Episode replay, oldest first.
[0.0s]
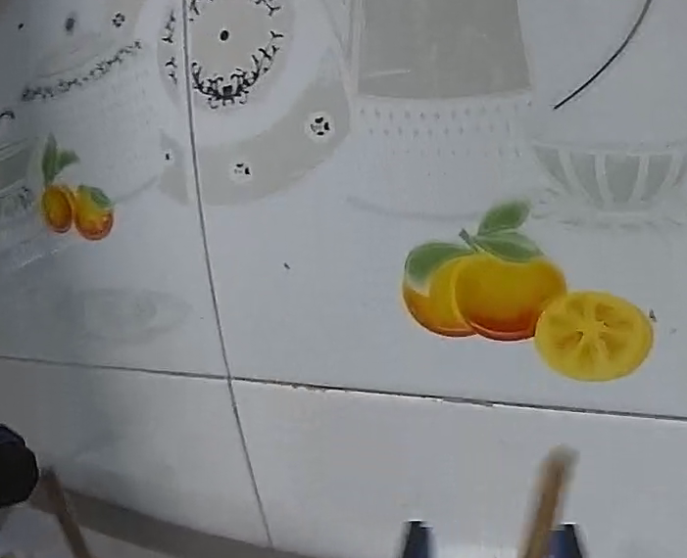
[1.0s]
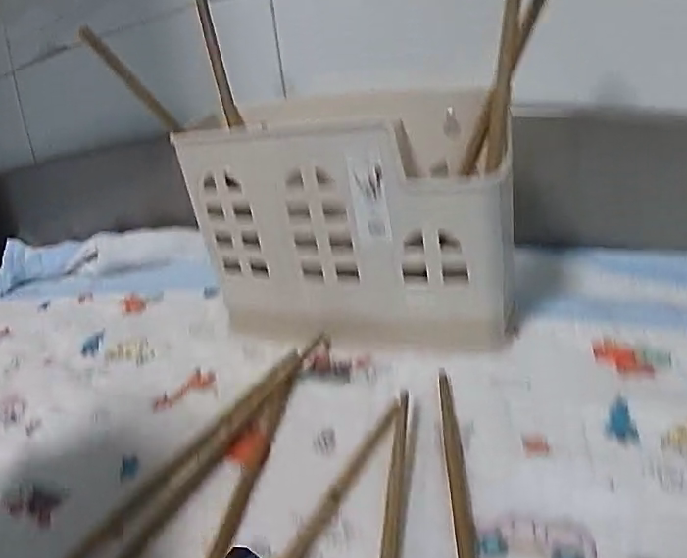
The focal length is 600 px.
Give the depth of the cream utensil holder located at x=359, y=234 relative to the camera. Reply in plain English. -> 0.327 m from the camera.
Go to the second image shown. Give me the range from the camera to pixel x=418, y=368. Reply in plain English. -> 0.338 m from the camera.
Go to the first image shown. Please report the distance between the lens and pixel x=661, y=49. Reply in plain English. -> I'd say 0.177 m.
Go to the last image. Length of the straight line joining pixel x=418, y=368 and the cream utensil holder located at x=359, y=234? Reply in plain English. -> approx 0.083 m
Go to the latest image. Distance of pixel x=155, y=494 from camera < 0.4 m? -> Yes
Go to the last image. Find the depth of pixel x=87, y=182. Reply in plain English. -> The depth is 0.560 m.
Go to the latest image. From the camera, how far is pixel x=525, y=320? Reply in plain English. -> Looks like 0.363 m.
